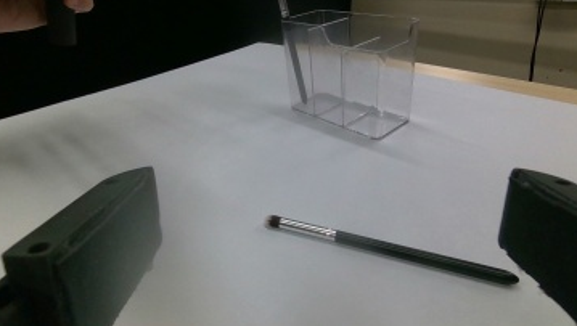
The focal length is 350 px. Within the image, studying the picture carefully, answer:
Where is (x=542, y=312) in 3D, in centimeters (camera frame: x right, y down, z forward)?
(12.5, 7.4, 17.0)

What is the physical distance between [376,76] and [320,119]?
9.6cm

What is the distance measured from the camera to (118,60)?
838mm

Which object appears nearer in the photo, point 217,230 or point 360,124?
point 217,230

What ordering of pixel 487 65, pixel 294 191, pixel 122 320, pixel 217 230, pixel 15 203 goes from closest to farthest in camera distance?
pixel 122 320
pixel 217 230
pixel 294 191
pixel 15 203
pixel 487 65

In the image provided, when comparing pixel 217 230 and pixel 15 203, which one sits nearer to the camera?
pixel 217 230

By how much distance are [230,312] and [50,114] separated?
431mm

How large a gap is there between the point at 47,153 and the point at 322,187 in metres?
0.303

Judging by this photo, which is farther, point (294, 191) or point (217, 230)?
point (294, 191)

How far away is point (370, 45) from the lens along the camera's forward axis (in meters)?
0.341

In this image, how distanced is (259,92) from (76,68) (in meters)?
0.552

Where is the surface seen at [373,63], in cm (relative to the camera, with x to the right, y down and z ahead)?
(7.1, -8.3, 28.9)

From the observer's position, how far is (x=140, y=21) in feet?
2.764

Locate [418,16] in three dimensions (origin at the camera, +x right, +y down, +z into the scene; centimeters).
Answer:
(56.1, -62.9, 146.8)

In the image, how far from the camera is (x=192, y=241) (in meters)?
0.240

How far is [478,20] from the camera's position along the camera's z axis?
51.75 inches

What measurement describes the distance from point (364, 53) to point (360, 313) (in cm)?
20.5

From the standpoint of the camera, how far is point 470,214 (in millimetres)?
232

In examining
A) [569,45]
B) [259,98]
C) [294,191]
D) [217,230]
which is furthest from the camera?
[569,45]

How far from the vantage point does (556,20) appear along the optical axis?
1.148 meters

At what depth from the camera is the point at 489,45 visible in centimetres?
132.9

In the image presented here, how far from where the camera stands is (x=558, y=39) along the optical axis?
46.09 inches

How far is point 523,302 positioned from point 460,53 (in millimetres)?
1476
